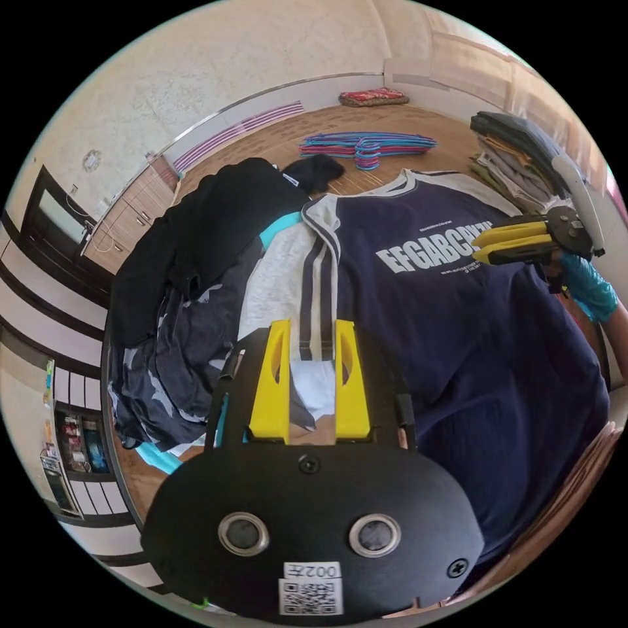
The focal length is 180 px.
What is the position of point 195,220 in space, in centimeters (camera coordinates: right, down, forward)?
(-30.0, -24.2, 35.8)

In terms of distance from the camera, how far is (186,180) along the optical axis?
101.1cm

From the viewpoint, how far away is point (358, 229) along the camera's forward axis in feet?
1.02

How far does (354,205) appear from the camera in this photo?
1.141ft

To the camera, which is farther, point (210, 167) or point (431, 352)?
point (210, 167)

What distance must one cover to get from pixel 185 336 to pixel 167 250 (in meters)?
0.29

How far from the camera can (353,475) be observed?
0.04 metres

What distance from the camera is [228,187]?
35.0 cm

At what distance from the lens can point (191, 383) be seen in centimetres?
22.0

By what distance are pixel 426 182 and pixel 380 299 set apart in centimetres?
41.9

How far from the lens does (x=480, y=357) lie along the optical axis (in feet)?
0.60

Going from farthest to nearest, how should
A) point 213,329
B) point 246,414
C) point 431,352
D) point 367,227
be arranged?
1. point 367,227
2. point 213,329
3. point 431,352
4. point 246,414

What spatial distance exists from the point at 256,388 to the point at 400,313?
0.20 m

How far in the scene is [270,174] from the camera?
13.27 inches

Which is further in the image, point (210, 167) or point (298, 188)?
point (210, 167)

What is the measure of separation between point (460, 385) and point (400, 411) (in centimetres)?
19.1

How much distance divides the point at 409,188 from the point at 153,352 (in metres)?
0.66

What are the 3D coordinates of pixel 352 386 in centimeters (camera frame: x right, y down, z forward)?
(1.6, 2.9, 7.7)

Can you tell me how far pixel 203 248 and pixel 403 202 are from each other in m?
0.44

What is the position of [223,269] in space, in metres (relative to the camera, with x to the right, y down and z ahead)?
(-0.157, -0.084, 0.279)

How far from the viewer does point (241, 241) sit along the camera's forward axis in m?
0.29

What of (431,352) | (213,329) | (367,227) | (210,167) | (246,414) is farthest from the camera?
(210,167)

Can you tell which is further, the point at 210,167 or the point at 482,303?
the point at 210,167
